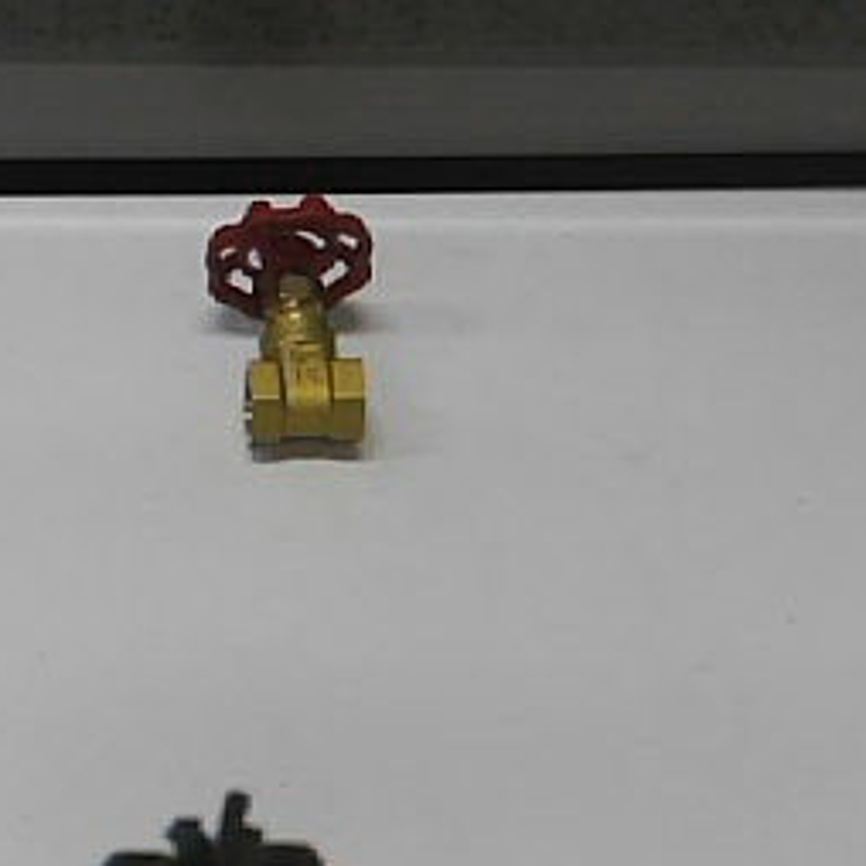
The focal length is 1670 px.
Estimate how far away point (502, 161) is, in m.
0.582
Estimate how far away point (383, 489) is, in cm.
48.4
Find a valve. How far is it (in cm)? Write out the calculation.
Position in the image: (284, 260)
Opposite edges: (289, 206), (289, 441)
Apparent size = 441 - 206 = 235 px
True size ≈ 7.1 cm
Distance from the camera = focal length × true size / apparent size = 1670 × 7.1 / 235 = 50.5 cm
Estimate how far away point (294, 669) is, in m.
0.436
